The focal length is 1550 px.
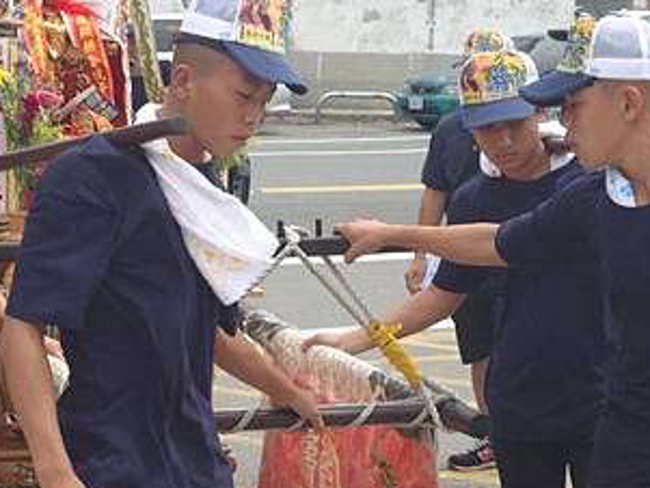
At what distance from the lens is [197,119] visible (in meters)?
3.07

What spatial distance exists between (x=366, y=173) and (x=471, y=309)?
10369 mm

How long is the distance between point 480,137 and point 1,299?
1421 millimetres

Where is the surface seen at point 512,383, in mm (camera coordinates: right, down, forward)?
(487, 363, 4059)

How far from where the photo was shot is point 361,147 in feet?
64.0

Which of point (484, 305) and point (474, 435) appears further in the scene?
point (484, 305)

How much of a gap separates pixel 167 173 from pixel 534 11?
2575 cm

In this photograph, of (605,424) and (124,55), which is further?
(124,55)

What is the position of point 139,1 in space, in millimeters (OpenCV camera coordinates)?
(-776, -1015, 6473)

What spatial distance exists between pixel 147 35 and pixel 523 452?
302 cm

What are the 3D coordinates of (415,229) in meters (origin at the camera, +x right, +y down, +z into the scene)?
(0.23, -0.04, 4.04)

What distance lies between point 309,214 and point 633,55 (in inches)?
406

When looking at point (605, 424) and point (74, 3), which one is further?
point (74, 3)

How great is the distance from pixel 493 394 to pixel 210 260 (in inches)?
50.6

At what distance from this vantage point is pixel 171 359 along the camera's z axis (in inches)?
120

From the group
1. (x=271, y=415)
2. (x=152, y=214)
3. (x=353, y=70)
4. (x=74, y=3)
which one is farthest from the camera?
(x=353, y=70)

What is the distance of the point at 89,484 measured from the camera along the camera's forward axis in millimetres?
2993

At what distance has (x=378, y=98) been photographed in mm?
24843

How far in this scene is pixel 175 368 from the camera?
3063 mm

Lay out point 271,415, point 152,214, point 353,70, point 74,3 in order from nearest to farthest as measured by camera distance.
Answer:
point 152,214
point 271,415
point 74,3
point 353,70

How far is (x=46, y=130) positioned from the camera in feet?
18.0

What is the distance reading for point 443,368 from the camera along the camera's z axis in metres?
8.58

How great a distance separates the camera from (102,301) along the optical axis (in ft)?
9.86
